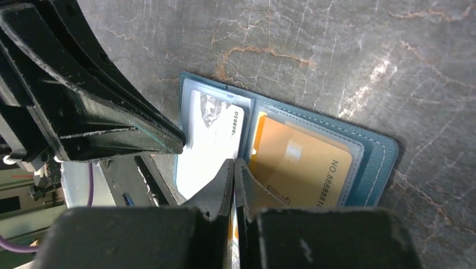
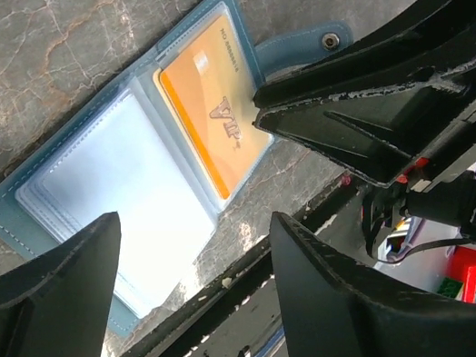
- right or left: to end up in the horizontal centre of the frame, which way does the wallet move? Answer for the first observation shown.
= left
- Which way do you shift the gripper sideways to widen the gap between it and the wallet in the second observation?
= right
